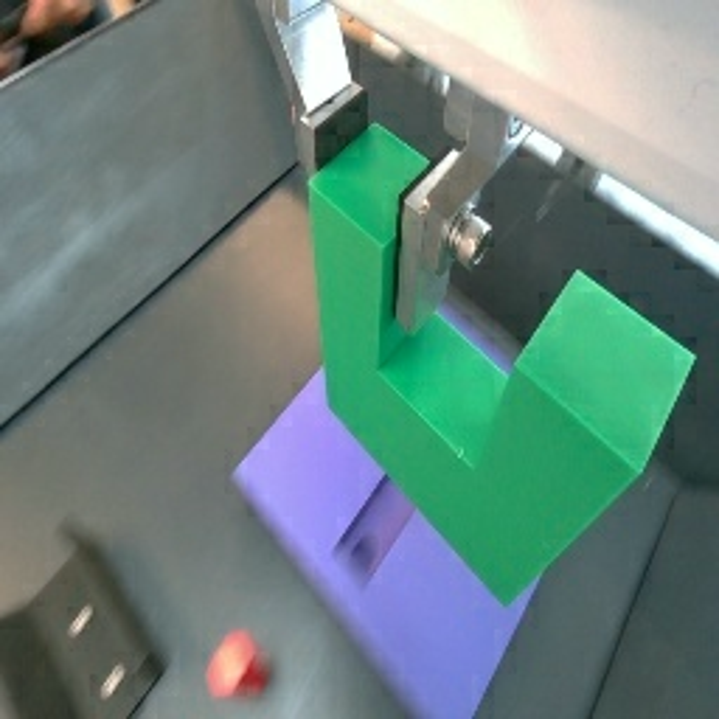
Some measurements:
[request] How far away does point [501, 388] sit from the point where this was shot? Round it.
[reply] 15 centimeters from the camera.
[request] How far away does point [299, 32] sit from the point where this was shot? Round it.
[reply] 12 centimeters from the camera.
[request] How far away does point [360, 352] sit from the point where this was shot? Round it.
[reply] 15 centimeters from the camera.
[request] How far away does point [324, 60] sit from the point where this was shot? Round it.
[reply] 12 centimeters from the camera.
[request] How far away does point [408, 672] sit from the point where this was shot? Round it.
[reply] 31 centimeters from the camera.
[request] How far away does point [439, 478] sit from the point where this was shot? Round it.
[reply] 15 centimeters from the camera.
